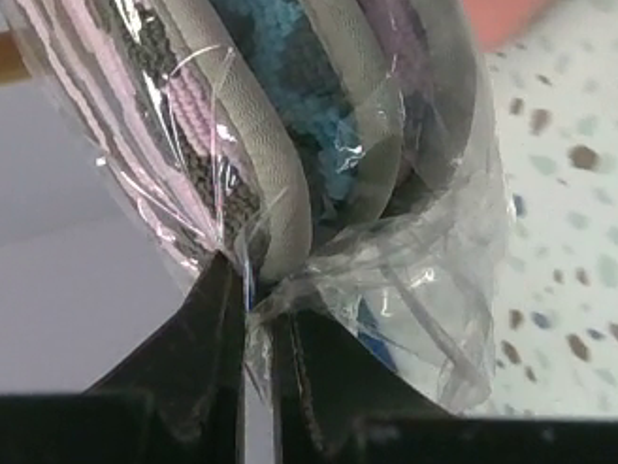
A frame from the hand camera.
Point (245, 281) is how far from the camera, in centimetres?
About 12 cm.

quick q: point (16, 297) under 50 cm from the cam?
No.

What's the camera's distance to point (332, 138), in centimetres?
About 11 cm.

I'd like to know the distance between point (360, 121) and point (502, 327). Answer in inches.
About 19 in.

